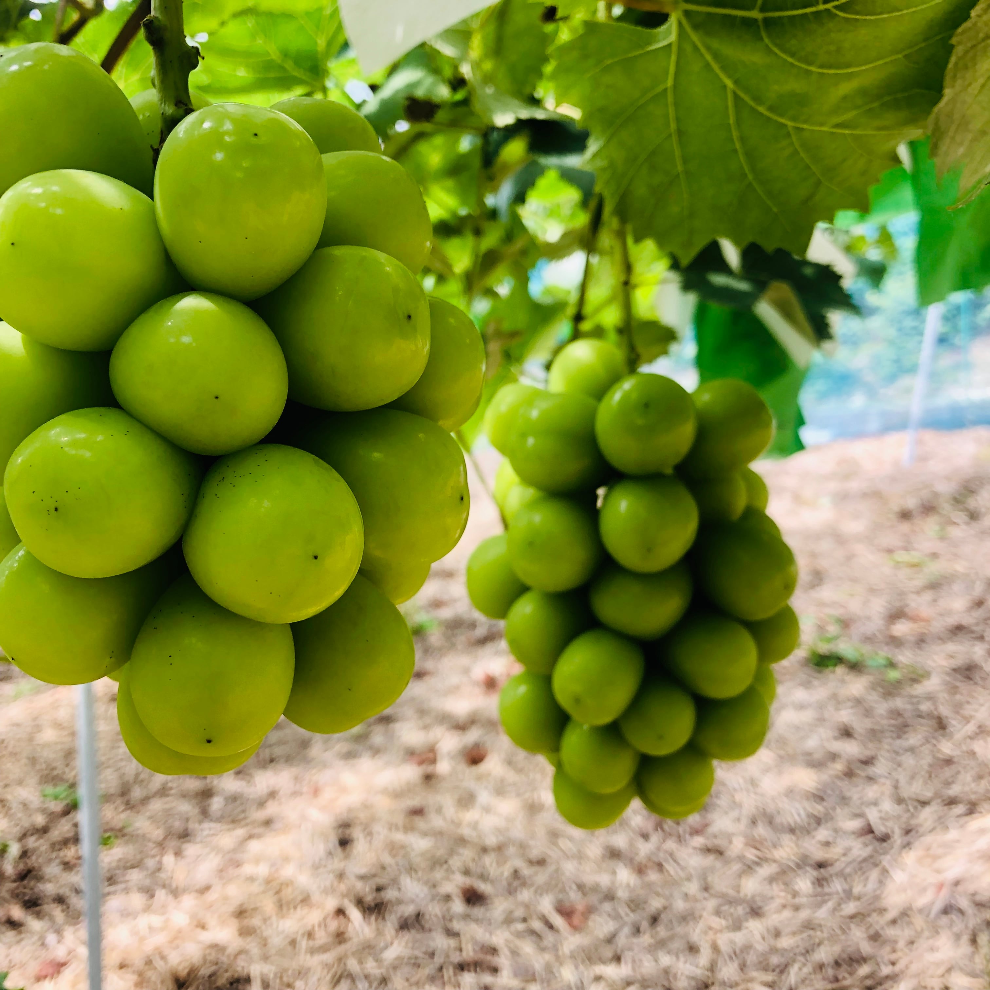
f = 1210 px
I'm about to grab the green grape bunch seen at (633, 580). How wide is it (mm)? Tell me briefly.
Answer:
97 mm, roughly.
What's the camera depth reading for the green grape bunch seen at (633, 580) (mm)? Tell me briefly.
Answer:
Approximately 351 mm.
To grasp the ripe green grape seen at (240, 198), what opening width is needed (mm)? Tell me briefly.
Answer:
32 mm
